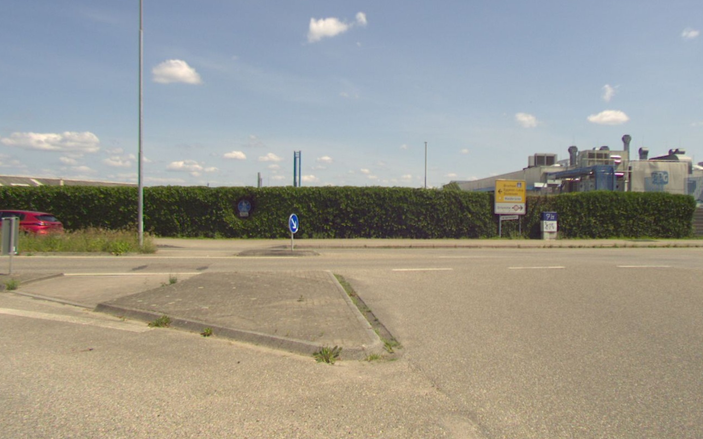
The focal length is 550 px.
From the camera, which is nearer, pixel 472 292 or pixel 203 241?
pixel 472 292

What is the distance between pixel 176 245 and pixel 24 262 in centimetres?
907

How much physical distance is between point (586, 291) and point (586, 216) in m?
20.4

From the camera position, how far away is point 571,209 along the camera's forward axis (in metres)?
28.3

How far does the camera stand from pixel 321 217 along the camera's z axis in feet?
87.4

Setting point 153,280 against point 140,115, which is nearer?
point 153,280

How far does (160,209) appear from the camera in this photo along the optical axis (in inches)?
1032

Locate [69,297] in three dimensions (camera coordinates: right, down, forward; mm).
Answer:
(-4837, 1300, 9694)

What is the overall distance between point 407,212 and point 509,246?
201 inches

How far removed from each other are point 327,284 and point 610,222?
23243mm

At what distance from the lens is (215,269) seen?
14.6 metres

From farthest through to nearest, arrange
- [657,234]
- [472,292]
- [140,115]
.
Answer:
[657,234] > [140,115] > [472,292]

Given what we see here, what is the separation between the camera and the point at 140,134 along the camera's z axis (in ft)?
58.7

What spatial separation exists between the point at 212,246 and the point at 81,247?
27.0 feet

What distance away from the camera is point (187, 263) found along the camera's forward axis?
16.1m

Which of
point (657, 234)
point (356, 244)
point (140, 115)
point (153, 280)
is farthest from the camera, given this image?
point (657, 234)

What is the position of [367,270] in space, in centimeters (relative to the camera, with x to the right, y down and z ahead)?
(43, 128, 1432)

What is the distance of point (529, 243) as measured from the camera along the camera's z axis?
2757 centimetres

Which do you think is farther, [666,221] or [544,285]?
[666,221]

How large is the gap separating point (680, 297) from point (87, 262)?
587 inches

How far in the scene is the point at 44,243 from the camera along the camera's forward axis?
17.5 meters

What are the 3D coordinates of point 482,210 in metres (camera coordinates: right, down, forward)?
(6.69, -0.47, 27.55)

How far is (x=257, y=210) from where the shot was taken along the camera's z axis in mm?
26447
